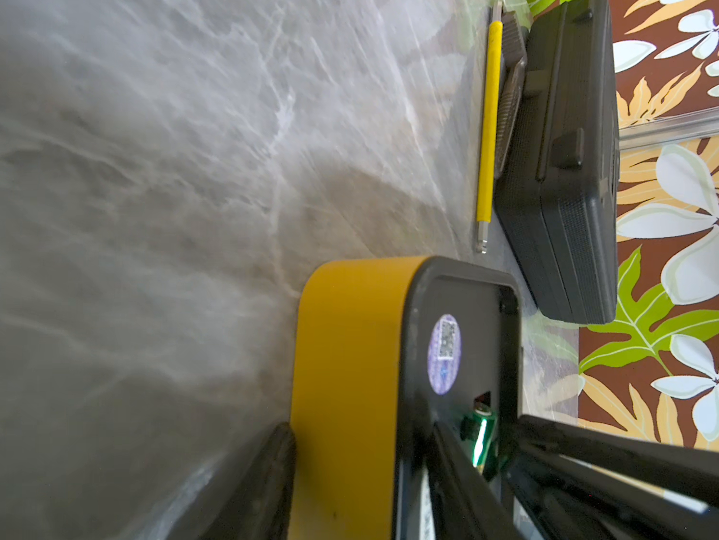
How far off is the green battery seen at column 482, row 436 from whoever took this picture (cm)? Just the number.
11.9
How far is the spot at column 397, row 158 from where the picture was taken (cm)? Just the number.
14.6
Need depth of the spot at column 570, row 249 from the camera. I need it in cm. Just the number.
24.2
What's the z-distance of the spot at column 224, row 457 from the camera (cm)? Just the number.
8.7
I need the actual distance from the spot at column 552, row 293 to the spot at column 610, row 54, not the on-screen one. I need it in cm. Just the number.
21.3
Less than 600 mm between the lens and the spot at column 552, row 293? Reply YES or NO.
YES
